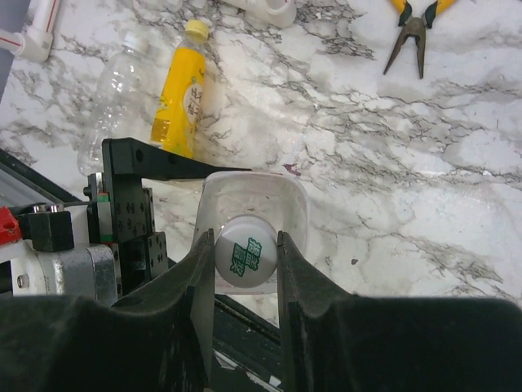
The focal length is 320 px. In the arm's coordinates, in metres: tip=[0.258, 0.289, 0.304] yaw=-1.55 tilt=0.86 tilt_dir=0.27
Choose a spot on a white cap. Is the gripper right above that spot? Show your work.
White cap: at (247, 240)
Going straight down, the gripper lands at: (250, 240)
Gap right in the picture ≈ 0.003 m
Gap up in the picture ≈ 0.002 m
Picture right, in the arm's axes = (cos(yaw), sin(yaw)) = (cos(-1.55), sin(-1.55)) = (0.021, -1.000)
Picture up, in the arm's axes = (-sin(yaw), cos(yaw)) = (1.000, 0.021)
Move = gap right * picture right + gap up * picture up = 0.003 * (0.021, -1.000) + 0.002 * (1.000, 0.021) = (0.002, -0.003) m
Goal = tip + move = (0.258, 0.289) + (0.002, -0.003) = (0.260, 0.286) m
Distance to move = sqrt(0.002^2 + (-0.003)^2) = 0.004 m
Lined up (within 0.02 m)? 0.004 < 0.02, so yes
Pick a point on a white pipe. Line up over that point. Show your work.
White pipe: at (278, 12)
Going straight down, the gripper lands at: (250, 240)
Gap right in the picture ≈ -0.039 m (measured in the arm's xy plane; from this camera angle, the point appears right of the landing spot)
Gap up in the picture ≈ 0.227 m
Picture right, in the arm's axes = (cos(yaw), sin(yaw)) = (cos(-1.55), sin(-1.55)) = (0.021, -1.000)
Picture up, in the arm's axes = (-sin(yaw), cos(yaw)) = (1.000, 0.021)
Move = gap right * picture right + gap up * picture up = -0.039 * (0.021, -1.000) + 0.227 * (1.000, 0.021) = (0.226, 0.044) m
Goal = tip + move = (0.258, 0.289) + (0.226, 0.044) = (0.484, 0.333) m
Distance to move = sqrt(0.226^2 + 0.044^2) = 0.230 m
Lined up to begin with (within 0.02 m)? 0.230 >= 0.02, so no
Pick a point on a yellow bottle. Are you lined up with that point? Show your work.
Yellow bottle: at (178, 109)
Going straight down, the gripper lands at: (250, 240)
Gap right in the picture ≈ -0.166 m
Gap up in the picture ≈ 0.120 m
Picture right, in the arm's axes = (cos(yaw), sin(yaw)) = (cos(-1.55), sin(-1.55)) = (0.021, -1.000)
Picture up, in the arm's axes = (-sin(yaw), cos(yaw)) = (1.000, 0.021)
Move = gap right * picture right + gap up * picture up = -0.166 * (0.021, -1.000) + 0.120 * (1.000, 0.021) = (0.117, 0.169) m
Goal = tip + move = (0.258, 0.289) + (0.117, 0.169) = (0.375, 0.458) m
Distance to move = sqrt(0.117^2 + 0.169^2) = 0.206 m
Lined up (within 0.02 m)? 0.206 >= 0.02, so no
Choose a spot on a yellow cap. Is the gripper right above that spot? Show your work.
Yellow cap: at (196, 28)
Going straight down, the gripper lands at: (250, 240)
Gap right in the picture ≈ -0.153 m
Gap up in the picture ≈ 0.234 m
Picture right, in the arm's axes = (cos(yaw), sin(yaw)) = (cos(-1.55), sin(-1.55)) = (0.021, -1.000)
Picture up, in the arm's axes = (-sin(yaw), cos(yaw)) = (1.000, 0.021)
Move = gap right * picture right + gap up * picture up = -0.153 * (0.021, -1.000) + 0.234 * (1.000, 0.021) = (0.231, 0.158) m
Goal = tip + move = (0.258, 0.289) + (0.231, 0.158) = (0.489, 0.447) m
Distance to move = sqrt(0.231^2 + 0.158^2) = 0.280 m
Lined up (within 0.02 m)? 0.280 >= 0.02, so no
